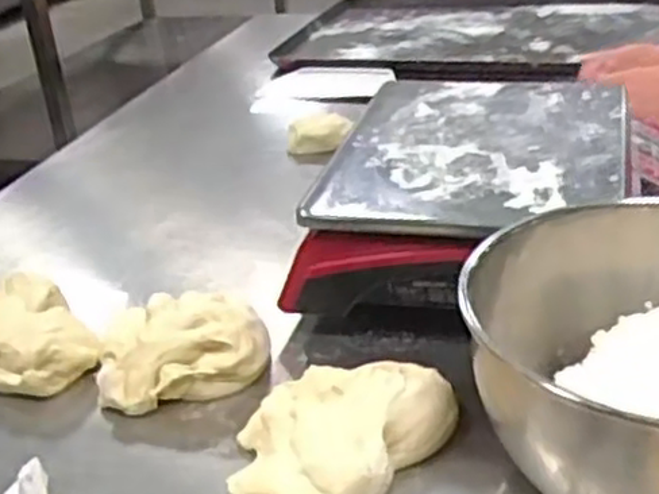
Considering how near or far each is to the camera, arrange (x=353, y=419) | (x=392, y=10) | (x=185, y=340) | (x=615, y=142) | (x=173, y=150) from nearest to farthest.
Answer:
(x=353, y=419)
(x=185, y=340)
(x=615, y=142)
(x=173, y=150)
(x=392, y=10)

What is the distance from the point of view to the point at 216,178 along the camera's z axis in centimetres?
113.1

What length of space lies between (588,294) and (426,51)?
31.12 inches

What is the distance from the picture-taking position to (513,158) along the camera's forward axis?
69.1 cm

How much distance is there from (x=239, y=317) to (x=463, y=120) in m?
0.268

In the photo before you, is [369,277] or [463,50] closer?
[369,277]

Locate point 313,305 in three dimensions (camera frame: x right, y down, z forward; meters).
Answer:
(-0.011, 0.043, 0.671)

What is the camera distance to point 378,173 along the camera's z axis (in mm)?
683

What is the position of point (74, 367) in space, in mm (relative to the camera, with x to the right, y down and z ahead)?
(-182, 86, 649)

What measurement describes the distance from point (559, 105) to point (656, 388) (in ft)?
0.946

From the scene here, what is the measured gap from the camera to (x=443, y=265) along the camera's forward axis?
0.627 m

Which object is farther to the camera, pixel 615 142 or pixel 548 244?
pixel 615 142

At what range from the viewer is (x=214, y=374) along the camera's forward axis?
0.620 metres

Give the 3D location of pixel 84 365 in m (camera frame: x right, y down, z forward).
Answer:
(-0.177, 0.085, 0.654)

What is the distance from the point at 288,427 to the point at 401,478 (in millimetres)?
74

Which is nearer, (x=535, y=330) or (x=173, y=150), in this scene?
(x=535, y=330)

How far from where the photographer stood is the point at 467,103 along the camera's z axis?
795 mm

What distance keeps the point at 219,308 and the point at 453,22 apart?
87.8 centimetres

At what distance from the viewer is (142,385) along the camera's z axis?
616 mm

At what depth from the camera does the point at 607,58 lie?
988 mm

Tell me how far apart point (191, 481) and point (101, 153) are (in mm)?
603

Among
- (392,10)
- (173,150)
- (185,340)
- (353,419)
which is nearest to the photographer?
(353,419)

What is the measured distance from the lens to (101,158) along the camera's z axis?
1.076 meters
